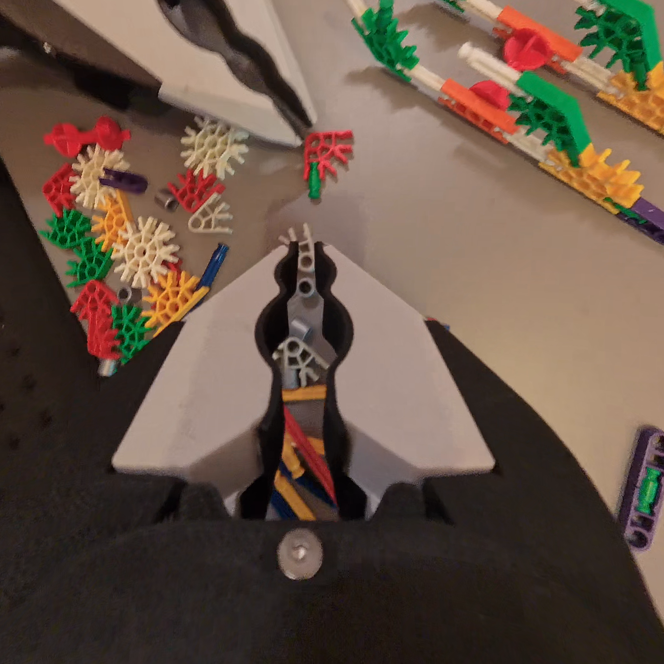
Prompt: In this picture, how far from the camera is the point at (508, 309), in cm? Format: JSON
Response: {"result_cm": 17.9}

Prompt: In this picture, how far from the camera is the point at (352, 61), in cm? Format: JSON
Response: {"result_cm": 18.4}

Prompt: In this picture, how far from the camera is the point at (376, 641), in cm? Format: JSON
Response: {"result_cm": 4.8}

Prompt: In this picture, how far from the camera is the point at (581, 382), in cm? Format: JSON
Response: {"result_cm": 17.6}

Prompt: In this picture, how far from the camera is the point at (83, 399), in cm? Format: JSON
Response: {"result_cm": 20.2}

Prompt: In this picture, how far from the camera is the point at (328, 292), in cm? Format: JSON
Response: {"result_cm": 10.4}

